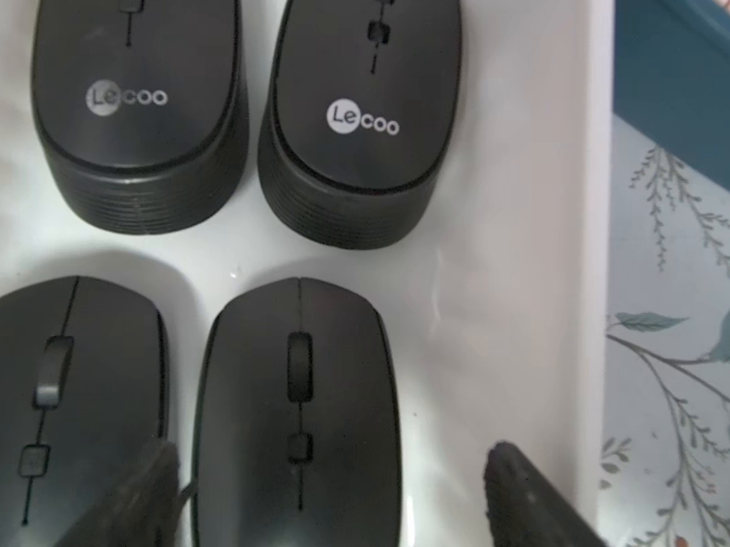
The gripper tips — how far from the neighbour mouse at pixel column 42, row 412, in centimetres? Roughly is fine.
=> Approx. 8 cm
